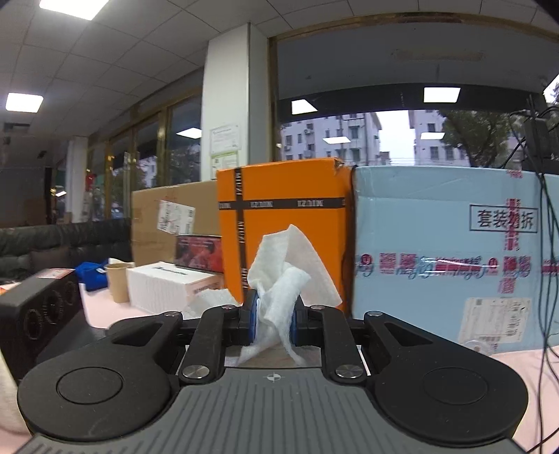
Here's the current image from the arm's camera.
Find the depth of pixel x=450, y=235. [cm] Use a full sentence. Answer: Seen from the camera, pixel x=450, y=235 lies at a depth of 31.7 cm.
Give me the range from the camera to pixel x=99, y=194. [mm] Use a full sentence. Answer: Pixel x=99, y=194 sits 3931 mm from the camera.
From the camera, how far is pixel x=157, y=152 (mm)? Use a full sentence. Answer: The depth of pixel x=157, y=152 is 3283 mm.
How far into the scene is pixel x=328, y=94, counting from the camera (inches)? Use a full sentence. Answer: Pixel x=328, y=94 has a depth from the camera of 139.3 in.
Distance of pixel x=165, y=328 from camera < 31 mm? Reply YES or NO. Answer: NO.
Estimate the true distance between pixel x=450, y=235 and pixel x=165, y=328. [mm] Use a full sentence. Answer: Taking depth into account, pixel x=450, y=235 and pixel x=165, y=328 are 381 mm apart.
